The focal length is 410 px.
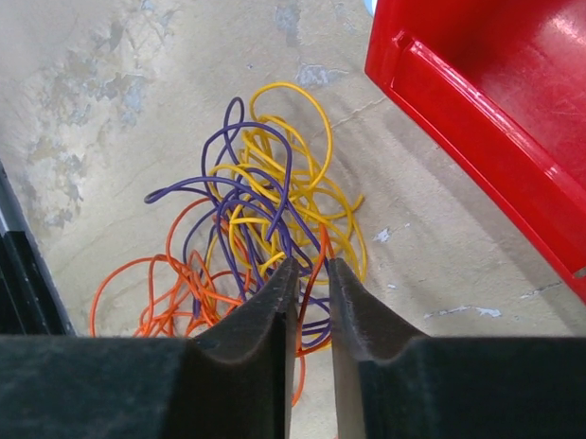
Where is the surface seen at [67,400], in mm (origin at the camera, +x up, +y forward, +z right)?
(-14, 32, -17)

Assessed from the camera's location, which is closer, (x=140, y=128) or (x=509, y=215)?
(x=509, y=215)

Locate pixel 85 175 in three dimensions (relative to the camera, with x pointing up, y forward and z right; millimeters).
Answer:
(31, 302, -148)

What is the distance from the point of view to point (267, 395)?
2.42 inches

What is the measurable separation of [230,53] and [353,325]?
19.7 cm

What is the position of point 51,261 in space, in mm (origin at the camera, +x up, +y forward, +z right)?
(-32, 323, -184)

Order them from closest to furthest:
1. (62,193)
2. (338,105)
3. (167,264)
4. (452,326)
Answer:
(452,326), (338,105), (167,264), (62,193)

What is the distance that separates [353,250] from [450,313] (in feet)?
0.166

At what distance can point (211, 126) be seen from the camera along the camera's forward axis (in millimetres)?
241

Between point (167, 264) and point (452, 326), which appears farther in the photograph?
point (167, 264)

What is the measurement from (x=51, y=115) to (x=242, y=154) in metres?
0.198

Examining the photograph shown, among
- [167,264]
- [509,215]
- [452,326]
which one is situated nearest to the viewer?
[509,215]

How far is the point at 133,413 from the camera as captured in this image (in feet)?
0.102

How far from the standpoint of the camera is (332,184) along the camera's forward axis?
19.6 centimetres

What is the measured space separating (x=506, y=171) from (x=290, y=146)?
0.097m

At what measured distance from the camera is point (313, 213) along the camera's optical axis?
192 mm

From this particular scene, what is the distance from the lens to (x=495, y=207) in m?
0.161

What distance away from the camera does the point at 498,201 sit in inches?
5.19

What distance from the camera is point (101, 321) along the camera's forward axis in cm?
29.1

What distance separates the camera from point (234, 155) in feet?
0.699

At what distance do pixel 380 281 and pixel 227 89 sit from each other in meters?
0.137

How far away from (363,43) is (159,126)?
0.139 meters
